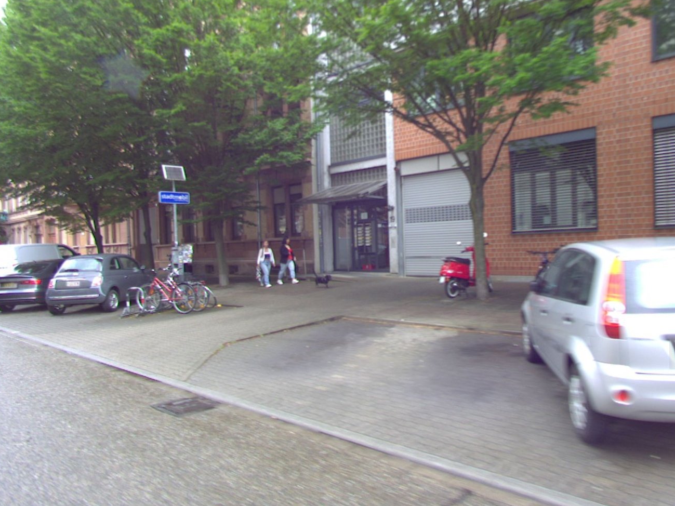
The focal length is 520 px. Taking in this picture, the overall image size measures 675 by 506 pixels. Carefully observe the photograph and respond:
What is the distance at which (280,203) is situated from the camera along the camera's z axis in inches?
852

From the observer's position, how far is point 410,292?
13.6m

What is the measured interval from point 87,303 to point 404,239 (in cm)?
928

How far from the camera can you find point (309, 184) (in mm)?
20031

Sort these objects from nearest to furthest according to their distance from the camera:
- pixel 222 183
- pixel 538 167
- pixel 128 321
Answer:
pixel 128 321 < pixel 538 167 < pixel 222 183

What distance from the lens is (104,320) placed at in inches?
507

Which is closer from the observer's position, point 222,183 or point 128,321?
point 128,321

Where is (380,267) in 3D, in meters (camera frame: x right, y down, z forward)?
(1.84, 0.61, 21.58)

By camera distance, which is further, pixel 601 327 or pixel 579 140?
pixel 579 140

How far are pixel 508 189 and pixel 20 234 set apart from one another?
46475 millimetres

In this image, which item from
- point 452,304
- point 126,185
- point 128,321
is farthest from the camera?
point 126,185

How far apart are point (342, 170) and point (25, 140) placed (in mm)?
10192

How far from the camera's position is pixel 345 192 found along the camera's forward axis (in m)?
17.6

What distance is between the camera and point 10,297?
48.4ft

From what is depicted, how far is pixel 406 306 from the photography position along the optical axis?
11194mm

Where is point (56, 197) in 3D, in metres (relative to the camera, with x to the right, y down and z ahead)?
(-11.44, -2.22, 22.21)

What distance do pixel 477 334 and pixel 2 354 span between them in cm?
791

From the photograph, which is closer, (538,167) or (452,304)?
(452,304)

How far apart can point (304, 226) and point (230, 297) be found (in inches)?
213

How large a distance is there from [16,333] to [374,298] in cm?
777

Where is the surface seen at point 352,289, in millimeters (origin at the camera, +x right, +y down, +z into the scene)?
(451, 1008, 14788)

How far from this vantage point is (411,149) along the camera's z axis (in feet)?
53.9

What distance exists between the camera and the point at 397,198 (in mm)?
16984
